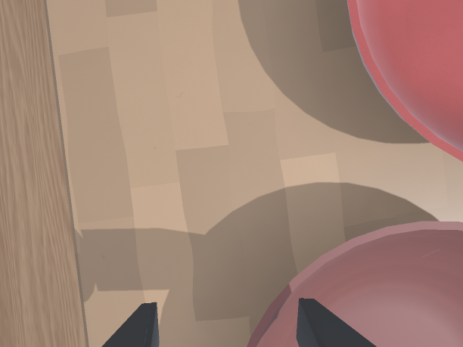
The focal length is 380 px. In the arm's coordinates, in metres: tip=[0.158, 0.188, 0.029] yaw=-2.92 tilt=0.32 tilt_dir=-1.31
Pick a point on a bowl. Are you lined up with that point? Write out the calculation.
Bowl: pixel (445, 63)
Where the gripper would land: (221, 284)
Error right in the picture ≈ 0.103 m
Error up in the picture ≈ 0.096 m
Picture right, in the arm's axes = (cos(yaw), sin(yaw)) = (cos(-2.92), sin(-2.92)) = (-0.976, -0.220)
Picture up, in the arm's axes = (-sin(yaw), cos(yaw)) = (0.220, -0.976)
Move = error right * picture right + error up * picture up = 0.103 * (-0.976, -0.220) + 0.096 * (0.220, -0.976) = (-0.079, -0.116) m
Goal = tip + move = (0.158, 0.188) + (-0.079, -0.116) = (0.079, 0.072) m
Length of the move = sqrt((-0.079)^2 + (-0.116)^2) = 0.140 m
Lined up (within 0.02 m)? 0.140 >= 0.02, so no
